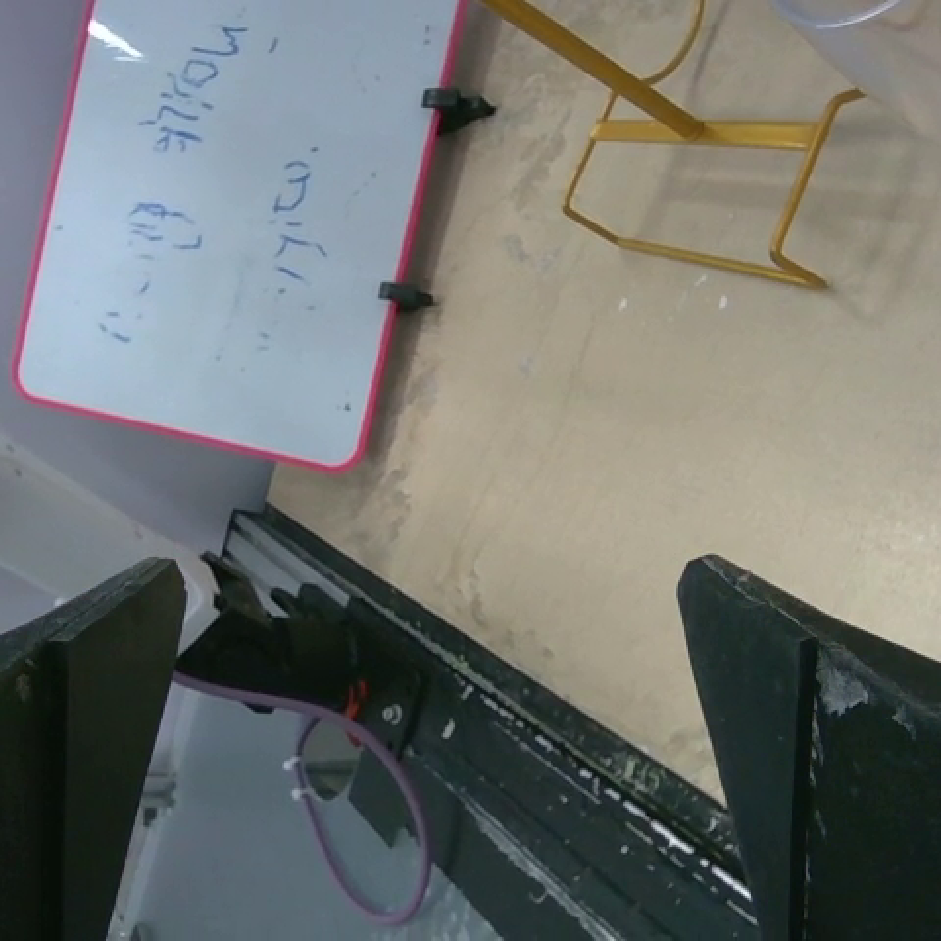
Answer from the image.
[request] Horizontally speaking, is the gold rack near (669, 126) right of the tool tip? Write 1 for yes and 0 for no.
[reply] 1
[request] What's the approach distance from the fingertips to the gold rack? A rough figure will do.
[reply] Around 31 centimeters
